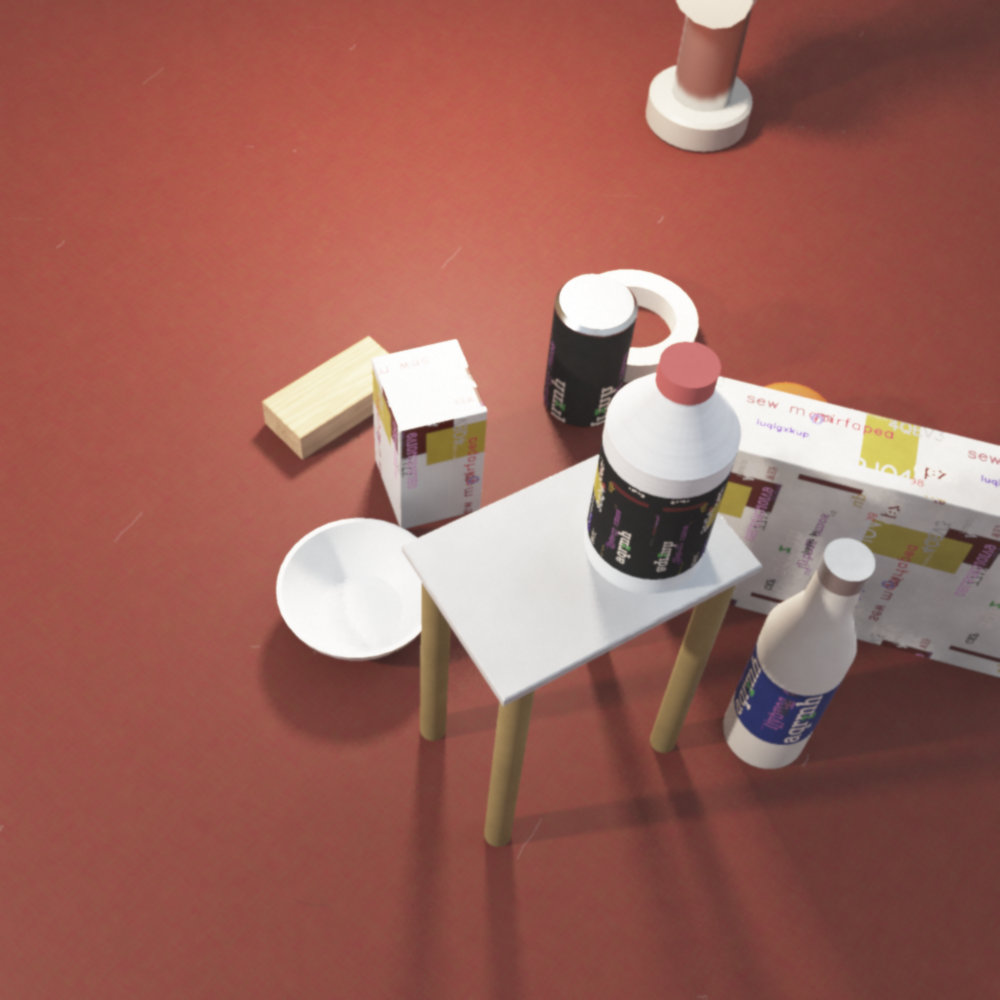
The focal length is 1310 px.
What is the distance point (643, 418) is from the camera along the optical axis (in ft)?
2.128

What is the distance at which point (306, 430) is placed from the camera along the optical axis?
1.057 meters

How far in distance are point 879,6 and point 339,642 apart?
3.308 ft

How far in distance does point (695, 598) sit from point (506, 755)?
0.148 metres

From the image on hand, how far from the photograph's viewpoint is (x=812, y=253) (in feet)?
4.103

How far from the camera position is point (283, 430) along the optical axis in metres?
1.072

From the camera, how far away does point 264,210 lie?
124.5 centimetres

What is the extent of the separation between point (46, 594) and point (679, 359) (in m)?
0.577

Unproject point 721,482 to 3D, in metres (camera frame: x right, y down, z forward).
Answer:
(0.113, -0.009, 0.670)

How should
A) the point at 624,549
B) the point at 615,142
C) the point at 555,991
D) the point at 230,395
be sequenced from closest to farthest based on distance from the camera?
the point at 624,549, the point at 555,991, the point at 230,395, the point at 615,142

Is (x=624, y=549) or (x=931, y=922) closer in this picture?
(x=624, y=549)

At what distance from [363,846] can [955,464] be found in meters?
0.474

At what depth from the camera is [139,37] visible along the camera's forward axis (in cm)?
138.7

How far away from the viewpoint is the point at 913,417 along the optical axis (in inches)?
44.82

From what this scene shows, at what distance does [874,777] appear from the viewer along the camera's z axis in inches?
37.02

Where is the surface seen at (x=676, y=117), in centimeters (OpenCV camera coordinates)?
(17.6, -38.1, 130.4)

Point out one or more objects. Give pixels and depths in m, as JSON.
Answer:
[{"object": "block", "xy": [325, 400], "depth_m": 1.077}, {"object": "bottle", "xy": [799, 661], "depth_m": 0.823}]

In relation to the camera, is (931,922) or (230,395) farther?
(230,395)
